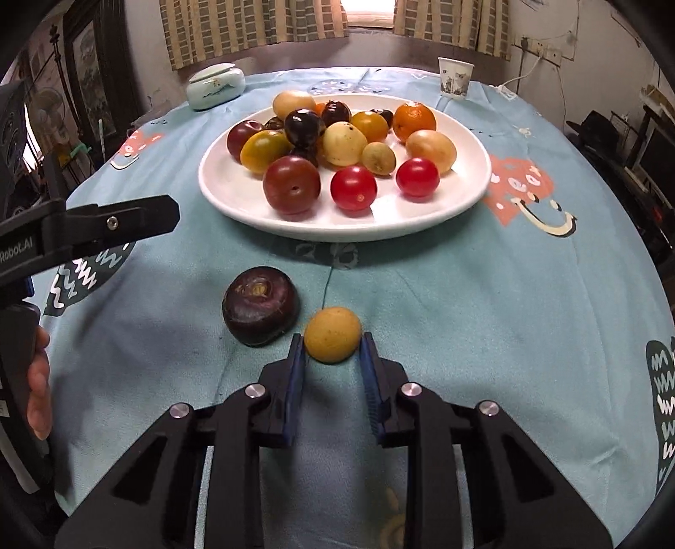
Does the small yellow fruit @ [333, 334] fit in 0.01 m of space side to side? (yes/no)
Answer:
no
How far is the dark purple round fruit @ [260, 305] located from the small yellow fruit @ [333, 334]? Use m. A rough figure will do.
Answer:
roughly 0.04 m
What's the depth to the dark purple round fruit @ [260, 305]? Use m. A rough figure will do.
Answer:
roughly 0.12 m
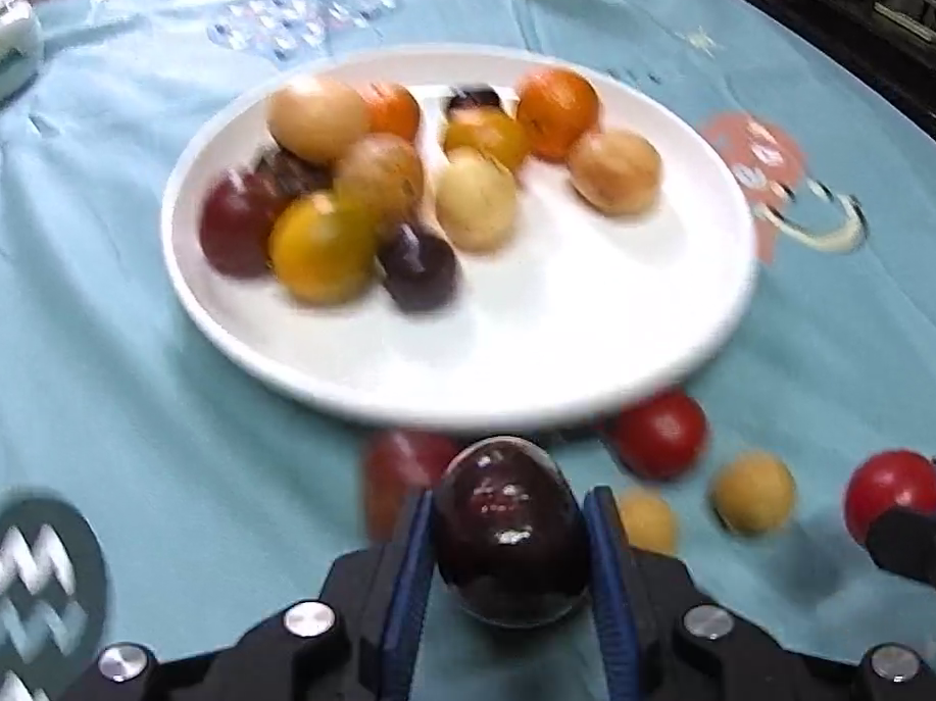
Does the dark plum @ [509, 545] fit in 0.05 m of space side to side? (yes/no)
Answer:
yes
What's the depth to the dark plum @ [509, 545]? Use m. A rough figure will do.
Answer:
roughly 0.10 m
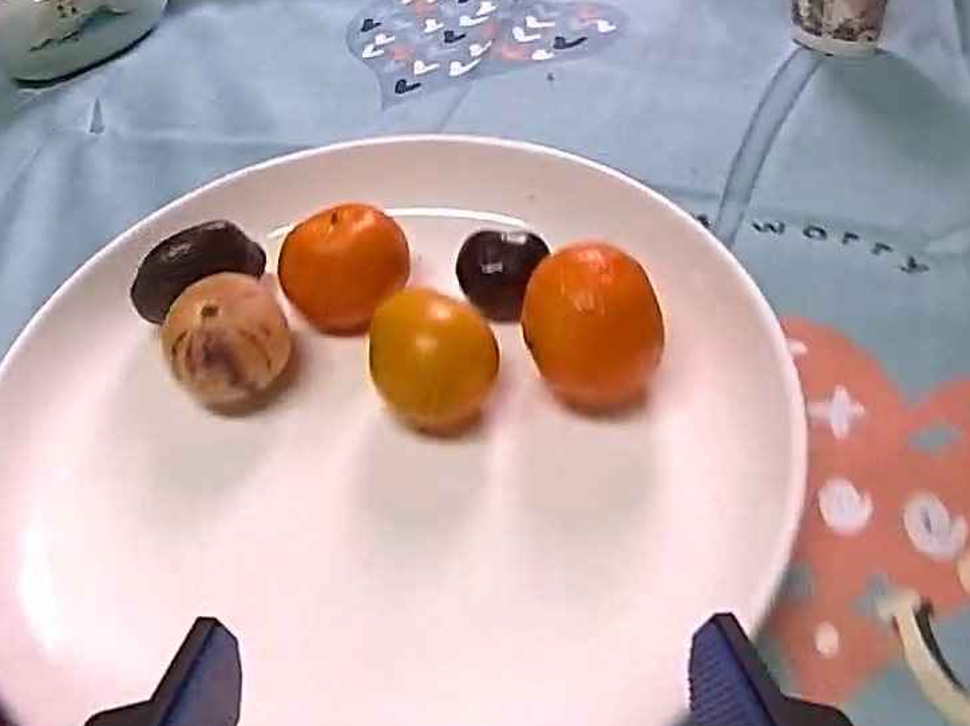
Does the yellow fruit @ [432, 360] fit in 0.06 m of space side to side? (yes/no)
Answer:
yes
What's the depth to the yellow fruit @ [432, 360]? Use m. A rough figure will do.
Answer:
roughly 0.23 m
